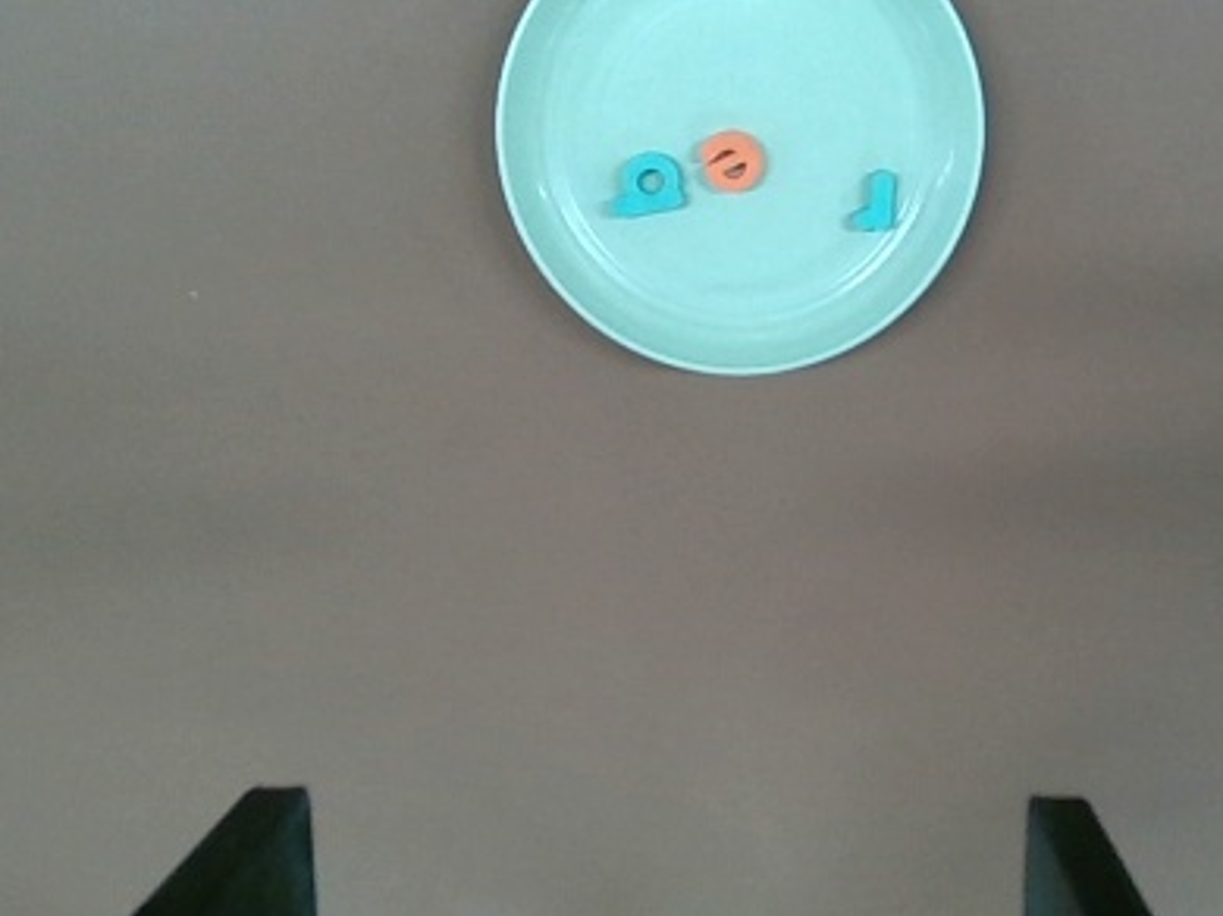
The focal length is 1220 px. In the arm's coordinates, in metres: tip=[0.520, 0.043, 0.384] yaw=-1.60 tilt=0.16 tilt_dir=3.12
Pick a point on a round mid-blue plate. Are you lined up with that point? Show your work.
Round mid-blue plate: at (741, 7)
Spot straight below the gripper: (725, 283)
Gap right in the image ≈ 0.009 m
Gap up in the image ≈ 0.114 m
Image right, in the arm's axes = (cos(yaw), sin(yaw)) = (cos(-1.60), sin(-1.60)) = (-0.029, -1.000)
Image up, in the arm's axes = (-sin(yaw), cos(yaw)) = (1.000, -0.029)
Move = gap right × image right + gap up × image up = 0.009 × (-0.029, -1.000) + 0.114 × (1.000, -0.029) = (0.114, -0.012) m
New position = tip + move = (0.520, 0.043) + (0.114, -0.012) = (0.634, 0.031) m
Distance to move = √(0.114² + (-0.012)²) = 0.115 m
Lined up (within 0.02 m)? 0.115 ≥ 0.02, so no
